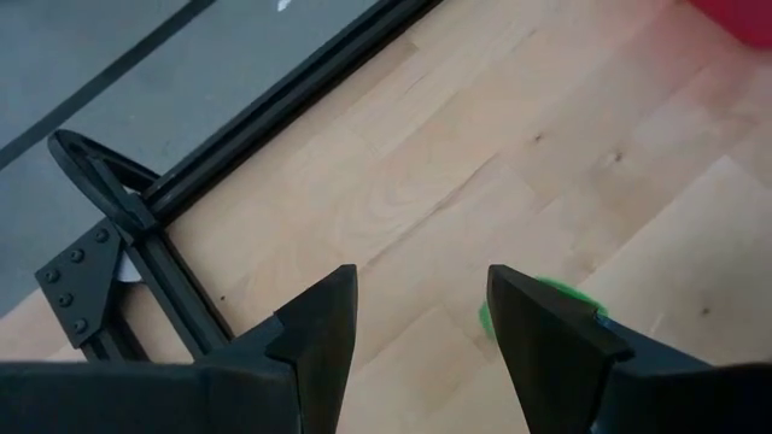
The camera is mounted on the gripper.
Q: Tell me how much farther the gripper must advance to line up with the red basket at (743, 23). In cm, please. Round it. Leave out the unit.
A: 18
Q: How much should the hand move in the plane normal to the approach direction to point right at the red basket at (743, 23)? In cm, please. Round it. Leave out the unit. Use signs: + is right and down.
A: (21, -9)
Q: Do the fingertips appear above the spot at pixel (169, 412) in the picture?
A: yes
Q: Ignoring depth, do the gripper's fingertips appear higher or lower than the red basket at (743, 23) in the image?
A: lower
